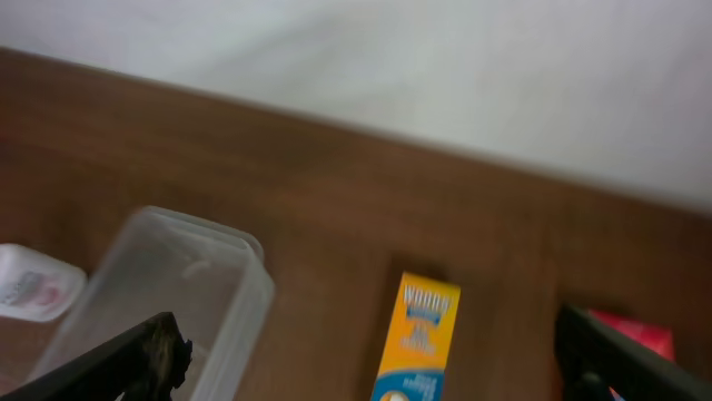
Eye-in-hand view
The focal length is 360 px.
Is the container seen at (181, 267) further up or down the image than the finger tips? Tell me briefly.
The container seen at (181, 267) is further up in the image.

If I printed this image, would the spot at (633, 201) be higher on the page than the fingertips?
Yes.

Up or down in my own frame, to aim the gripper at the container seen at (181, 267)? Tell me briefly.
It's down.

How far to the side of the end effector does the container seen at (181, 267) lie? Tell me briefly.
Maybe 196 millimetres left.

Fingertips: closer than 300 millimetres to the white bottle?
no

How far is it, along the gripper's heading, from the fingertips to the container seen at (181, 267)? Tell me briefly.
266 millimetres.

